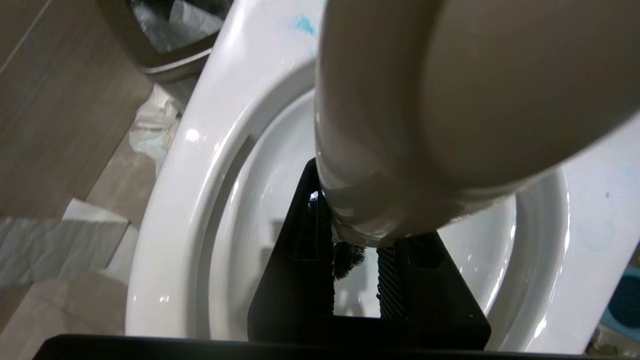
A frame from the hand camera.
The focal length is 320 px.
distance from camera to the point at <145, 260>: 0.242 m
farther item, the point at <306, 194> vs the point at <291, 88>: the point at <291, 88>
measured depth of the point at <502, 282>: 0.310 m
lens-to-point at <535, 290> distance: 0.271 m
